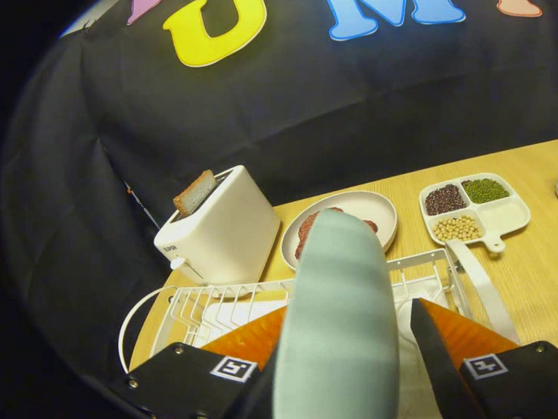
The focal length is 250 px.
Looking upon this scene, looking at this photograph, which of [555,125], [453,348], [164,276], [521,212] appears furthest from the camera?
[164,276]

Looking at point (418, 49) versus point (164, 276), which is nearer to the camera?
point (418, 49)

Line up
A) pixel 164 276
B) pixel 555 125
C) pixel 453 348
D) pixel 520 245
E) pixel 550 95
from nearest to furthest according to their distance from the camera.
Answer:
1. pixel 453 348
2. pixel 520 245
3. pixel 550 95
4. pixel 555 125
5. pixel 164 276

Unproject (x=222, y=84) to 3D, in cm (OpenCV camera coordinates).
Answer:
(-17.4, -35.4, 55.3)

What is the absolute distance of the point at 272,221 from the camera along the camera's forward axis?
468 mm

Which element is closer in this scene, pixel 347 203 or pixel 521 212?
pixel 521 212

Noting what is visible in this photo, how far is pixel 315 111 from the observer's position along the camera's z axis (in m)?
0.545

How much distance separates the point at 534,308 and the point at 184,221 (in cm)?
45.8

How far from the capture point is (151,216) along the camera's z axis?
84.4 cm

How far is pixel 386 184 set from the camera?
0.486 m

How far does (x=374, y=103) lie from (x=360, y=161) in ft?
0.563

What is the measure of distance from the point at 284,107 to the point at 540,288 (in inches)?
24.82

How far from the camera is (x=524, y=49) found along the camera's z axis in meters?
0.255

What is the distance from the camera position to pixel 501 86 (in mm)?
360

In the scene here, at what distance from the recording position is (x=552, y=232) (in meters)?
0.176

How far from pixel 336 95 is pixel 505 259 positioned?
1.686ft

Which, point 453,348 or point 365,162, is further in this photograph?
point 365,162

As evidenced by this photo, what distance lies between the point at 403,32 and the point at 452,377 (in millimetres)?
666

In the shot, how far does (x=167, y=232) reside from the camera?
13.65 inches

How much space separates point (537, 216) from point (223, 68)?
0.749 m

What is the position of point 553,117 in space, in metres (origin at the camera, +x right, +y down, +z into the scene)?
(0.727, -0.321, 0.315)

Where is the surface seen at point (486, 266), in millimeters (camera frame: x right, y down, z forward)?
(246, 85, 217)

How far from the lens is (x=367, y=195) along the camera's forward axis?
1.441 feet
